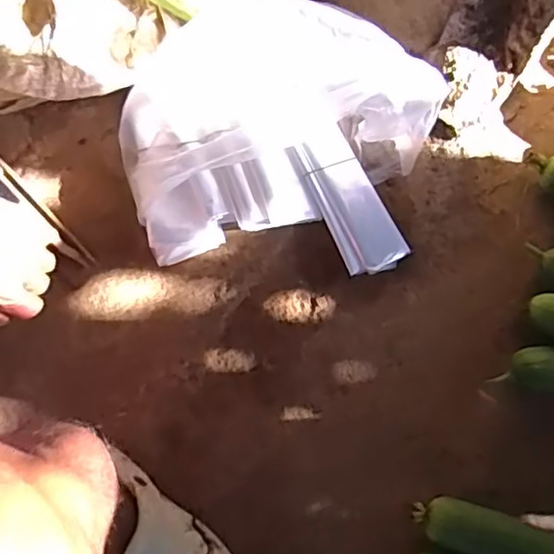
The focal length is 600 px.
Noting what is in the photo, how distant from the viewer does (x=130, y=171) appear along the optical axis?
726 mm

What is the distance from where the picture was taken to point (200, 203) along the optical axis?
2.275 ft

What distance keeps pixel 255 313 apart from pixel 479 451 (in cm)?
28.9

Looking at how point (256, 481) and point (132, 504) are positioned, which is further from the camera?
point (256, 481)

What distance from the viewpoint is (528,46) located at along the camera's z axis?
26.17 inches

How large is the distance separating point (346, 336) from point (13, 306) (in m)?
0.34

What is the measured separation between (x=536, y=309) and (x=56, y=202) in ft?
1.91

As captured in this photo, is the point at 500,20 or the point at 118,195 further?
the point at 118,195

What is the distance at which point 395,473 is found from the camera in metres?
0.66

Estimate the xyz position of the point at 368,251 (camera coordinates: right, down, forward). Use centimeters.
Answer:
(11.0, -3.2, 70.8)

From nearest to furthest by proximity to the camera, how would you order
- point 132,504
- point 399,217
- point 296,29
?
point 132,504, point 296,29, point 399,217

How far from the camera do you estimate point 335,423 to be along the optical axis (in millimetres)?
681

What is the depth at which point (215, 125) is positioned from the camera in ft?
2.34

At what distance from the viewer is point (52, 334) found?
715 mm

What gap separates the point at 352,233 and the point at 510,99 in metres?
0.29

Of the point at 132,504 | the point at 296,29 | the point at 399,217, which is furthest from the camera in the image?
the point at 399,217

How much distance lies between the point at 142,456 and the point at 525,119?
62.0 cm

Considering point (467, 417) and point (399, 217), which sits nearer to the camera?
point (467, 417)

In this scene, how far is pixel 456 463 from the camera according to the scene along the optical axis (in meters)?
0.65

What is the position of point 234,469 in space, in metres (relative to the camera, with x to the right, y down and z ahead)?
(-0.042, 0.202, 0.671)

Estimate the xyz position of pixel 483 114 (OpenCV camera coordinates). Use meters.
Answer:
(0.265, -0.208, 0.735)

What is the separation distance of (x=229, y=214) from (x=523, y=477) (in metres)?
0.43

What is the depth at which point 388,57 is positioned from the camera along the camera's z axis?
0.67 meters
